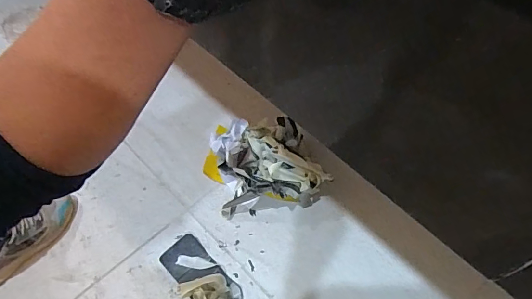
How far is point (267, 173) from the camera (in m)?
0.904
